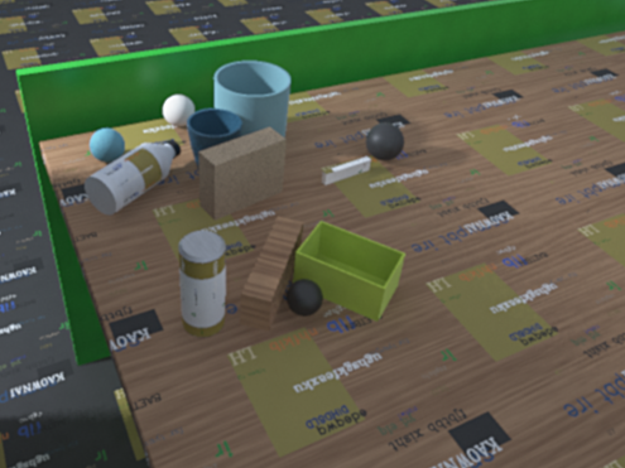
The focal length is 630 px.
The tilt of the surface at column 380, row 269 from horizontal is 90 degrees.
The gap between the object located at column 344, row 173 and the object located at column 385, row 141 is 0.014 metres.
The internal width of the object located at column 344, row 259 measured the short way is 0.070 metres.
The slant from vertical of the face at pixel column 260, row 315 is 0 degrees.
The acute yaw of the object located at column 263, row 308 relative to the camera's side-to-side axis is 76 degrees.
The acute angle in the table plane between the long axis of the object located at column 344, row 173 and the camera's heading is 51 degrees.
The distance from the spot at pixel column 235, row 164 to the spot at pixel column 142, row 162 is 0.151 metres.
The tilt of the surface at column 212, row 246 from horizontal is 1 degree.
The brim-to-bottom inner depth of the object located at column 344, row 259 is 0.058 metres.
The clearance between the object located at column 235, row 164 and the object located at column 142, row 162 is 0.073 metres.
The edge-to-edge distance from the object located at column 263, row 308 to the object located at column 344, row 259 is 0.007 metres.
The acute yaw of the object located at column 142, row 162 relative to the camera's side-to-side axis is 59 degrees.
